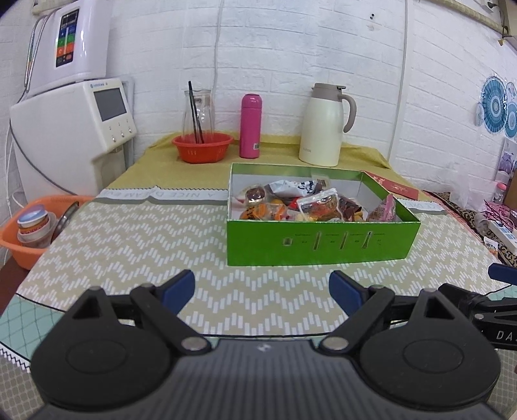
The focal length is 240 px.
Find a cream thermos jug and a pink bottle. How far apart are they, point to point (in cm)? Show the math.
Cream thermos jug: pixel (323, 120), depth ≈ 65.9 cm
Pink bottle: pixel (252, 102), depth ≈ 64.7 cm
Offset in the image plane ≈ 21.6 cm
Depth offset = 65.9 - 64.7 = 1.2 cm
Distance = sqrt(offset in the image plane^2 + depth offset^2) = sqrt(21.6^2 + 1.2^2) = 21.6 cm
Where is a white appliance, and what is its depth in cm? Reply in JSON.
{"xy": [72, 130], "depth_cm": 47.5}
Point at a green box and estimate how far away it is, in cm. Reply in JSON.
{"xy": [255, 242], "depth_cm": 28.5}
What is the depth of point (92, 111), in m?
0.466
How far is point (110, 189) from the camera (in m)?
0.465
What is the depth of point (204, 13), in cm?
55.0
